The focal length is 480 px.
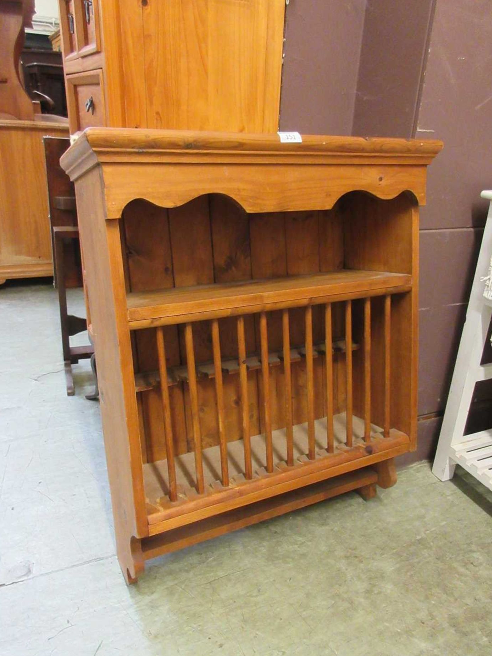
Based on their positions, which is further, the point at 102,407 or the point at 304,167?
the point at 102,407

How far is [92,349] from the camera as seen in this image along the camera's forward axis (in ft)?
8.15

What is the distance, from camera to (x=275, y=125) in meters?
1.32

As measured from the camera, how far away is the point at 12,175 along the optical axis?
3702mm

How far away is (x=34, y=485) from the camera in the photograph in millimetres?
1565

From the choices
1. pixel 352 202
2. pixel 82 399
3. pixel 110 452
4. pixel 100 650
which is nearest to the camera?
pixel 100 650

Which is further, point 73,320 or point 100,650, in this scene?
point 73,320

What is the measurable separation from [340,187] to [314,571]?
3.07 feet

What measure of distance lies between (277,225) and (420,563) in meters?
0.97

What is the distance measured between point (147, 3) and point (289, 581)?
1407 mm

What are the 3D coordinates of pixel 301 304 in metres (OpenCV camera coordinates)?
(0.13, -0.06, 1.12)

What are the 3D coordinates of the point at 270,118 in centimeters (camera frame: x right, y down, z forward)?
(7, -57, 131)

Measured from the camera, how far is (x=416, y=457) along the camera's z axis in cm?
166

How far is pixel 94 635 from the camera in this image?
3.40ft

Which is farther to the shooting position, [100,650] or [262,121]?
[262,121]

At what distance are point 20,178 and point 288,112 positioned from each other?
10.2ft

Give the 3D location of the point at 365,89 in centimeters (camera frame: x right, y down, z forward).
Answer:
(35, -69, 140)

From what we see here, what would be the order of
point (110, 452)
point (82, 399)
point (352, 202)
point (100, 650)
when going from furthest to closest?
1. point (82, 399)
2. point (352, 202)
3. point (110, 452)
4. point (100, 650)

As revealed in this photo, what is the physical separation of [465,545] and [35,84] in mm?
5560

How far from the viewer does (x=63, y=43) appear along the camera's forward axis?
1.90 metres

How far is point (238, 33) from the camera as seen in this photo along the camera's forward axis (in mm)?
1205

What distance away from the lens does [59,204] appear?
2.25 metres

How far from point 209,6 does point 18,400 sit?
176 cm
